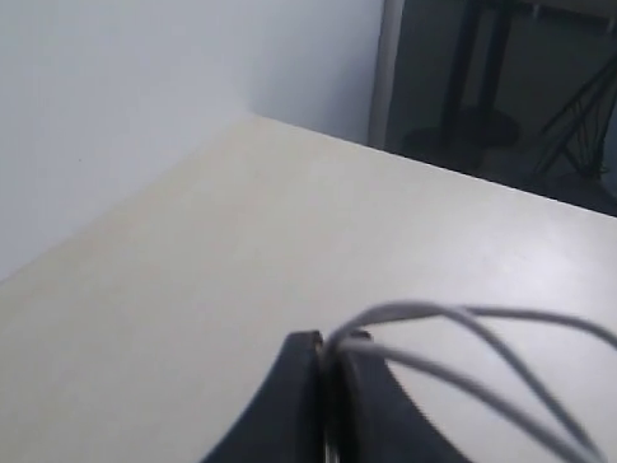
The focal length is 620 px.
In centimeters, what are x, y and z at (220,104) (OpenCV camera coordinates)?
(-12.4, -17.8, 87.9)

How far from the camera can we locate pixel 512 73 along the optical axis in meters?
3.178

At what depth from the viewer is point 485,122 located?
2637 millimetres

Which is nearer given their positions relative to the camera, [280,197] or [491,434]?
[491,434]

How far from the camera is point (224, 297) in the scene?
0.619 meters

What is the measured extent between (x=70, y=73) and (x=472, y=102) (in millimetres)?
2496

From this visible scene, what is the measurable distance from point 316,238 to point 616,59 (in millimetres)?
1933

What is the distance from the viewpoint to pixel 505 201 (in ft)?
2.603

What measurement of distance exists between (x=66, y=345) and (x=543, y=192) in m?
1.950

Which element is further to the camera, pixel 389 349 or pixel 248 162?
pixel 248 162

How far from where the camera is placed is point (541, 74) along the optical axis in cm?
317.9

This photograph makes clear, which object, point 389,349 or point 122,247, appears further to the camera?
point 122,247

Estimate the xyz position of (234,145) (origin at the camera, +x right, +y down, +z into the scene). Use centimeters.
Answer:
(-10.4, -12.1, 87.7)

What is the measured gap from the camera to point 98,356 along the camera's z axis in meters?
0.549

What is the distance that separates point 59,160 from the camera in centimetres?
63.5

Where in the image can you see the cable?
[527,373]

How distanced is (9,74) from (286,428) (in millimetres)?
557

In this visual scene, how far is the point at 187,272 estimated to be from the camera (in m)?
0.645
